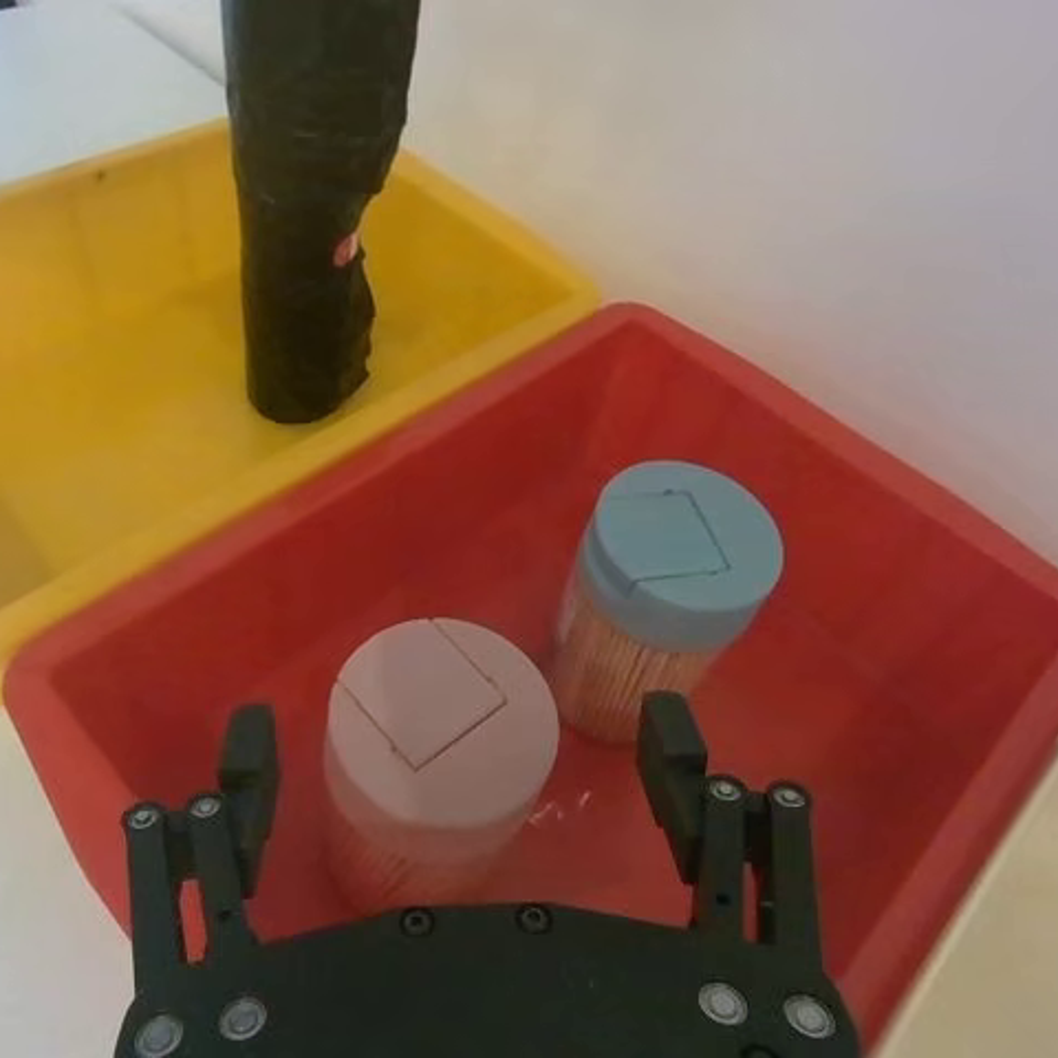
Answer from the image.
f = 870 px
(1) check: width of the blue-grey-lidded jar seen at (x=677, y=567) < 10 cm?
Solution: yes
(2) depth from camera for the blue-grey-lidded jar seen at (x=677, y=567)
No need to be exact. Tell me briefly.
Solution: 22 cm.
